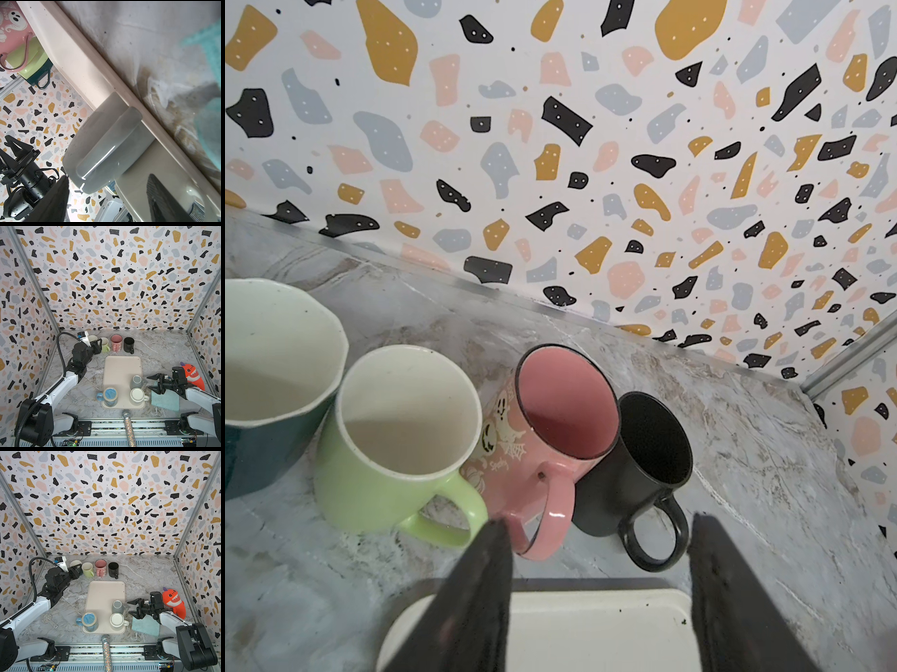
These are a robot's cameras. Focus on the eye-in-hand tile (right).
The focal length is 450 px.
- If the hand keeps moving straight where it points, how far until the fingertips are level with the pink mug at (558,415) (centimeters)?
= 22.9
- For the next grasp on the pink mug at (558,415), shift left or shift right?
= left
